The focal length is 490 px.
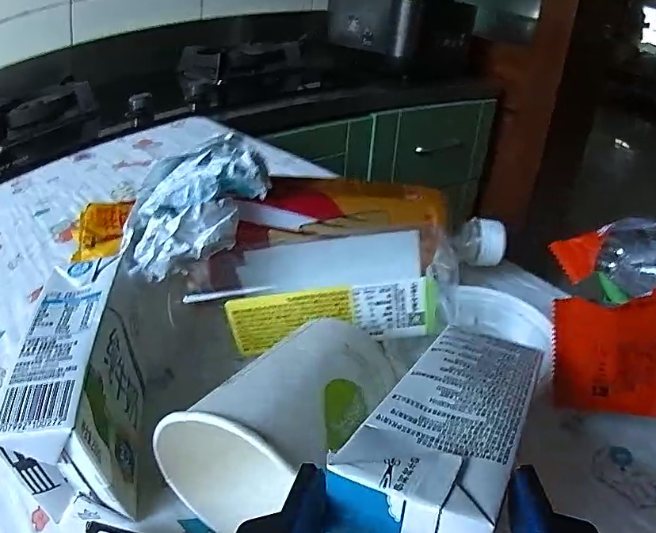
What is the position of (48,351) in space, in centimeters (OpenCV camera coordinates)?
(-11.3, 2.8, 17.0)

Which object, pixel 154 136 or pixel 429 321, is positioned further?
pixel 154 136

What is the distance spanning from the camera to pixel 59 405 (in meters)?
0.15

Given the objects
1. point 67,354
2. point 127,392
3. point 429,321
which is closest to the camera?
point 67,354

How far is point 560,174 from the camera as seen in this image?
1.21 m

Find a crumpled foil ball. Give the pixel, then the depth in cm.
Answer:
(192, 203), 23.9 cm

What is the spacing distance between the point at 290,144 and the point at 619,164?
10.280ft

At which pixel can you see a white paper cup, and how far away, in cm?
[272, 428], 14.0 cm

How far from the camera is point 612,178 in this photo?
2744mm

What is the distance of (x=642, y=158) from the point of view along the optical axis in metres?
3.27

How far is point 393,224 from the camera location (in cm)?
27.4

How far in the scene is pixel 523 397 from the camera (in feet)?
0.44

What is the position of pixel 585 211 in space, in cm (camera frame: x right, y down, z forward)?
(128.8, -32.2, 224.8)

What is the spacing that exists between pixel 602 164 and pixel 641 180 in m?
0.30

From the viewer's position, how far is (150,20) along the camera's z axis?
39.97 inches

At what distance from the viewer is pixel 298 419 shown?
0.486ft

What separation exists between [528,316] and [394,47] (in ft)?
2.75

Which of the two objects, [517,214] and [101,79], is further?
[517,214]
